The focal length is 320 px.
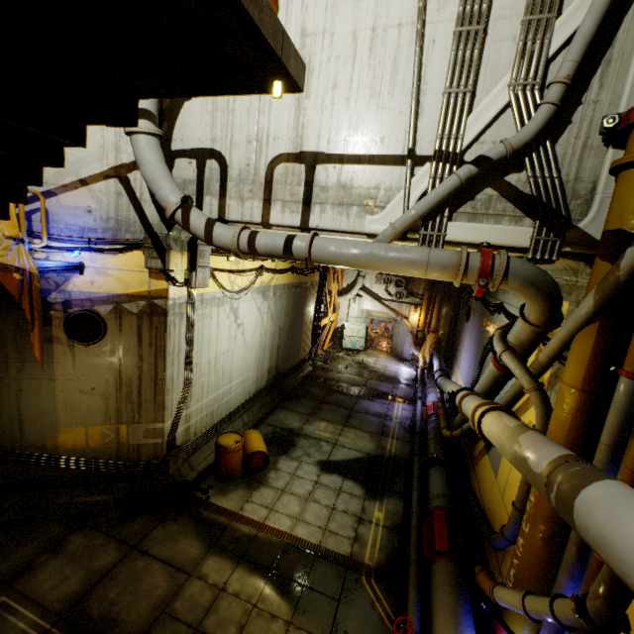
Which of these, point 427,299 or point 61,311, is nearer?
point 61,311

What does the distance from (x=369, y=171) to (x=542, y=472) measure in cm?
499

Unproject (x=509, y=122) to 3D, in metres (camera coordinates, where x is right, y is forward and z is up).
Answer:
(2.98, 4.90, 3.01)

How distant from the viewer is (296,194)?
613 cm

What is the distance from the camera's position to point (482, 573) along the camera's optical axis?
555 centimetres

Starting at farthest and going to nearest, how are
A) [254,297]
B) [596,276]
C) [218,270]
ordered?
1. [254,297]
2. [218,270]
3. [596,276]

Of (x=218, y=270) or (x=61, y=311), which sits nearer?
(x=61, y=311)

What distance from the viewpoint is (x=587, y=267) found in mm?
4941

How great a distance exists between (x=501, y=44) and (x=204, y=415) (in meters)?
10.8

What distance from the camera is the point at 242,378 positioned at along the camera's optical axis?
38.6ft

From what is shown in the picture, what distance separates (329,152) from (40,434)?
903cm

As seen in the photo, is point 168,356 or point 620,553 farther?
point 168,356

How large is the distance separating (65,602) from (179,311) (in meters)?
5.94

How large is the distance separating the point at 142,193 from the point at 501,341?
26.6ft

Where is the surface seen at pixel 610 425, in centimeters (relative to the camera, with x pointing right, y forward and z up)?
(370, 400, -137)

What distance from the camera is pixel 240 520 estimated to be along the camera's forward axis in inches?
314

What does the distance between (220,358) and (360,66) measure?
8278 mm

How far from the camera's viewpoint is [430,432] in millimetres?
12094

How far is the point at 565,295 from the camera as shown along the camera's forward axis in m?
5.74

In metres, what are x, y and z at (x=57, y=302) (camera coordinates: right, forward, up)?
(-5.71, 6.98, 0.32)

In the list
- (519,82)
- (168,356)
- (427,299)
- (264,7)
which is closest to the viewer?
(264,7)

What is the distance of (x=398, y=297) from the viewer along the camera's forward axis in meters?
22.9

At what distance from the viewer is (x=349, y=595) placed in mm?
6520
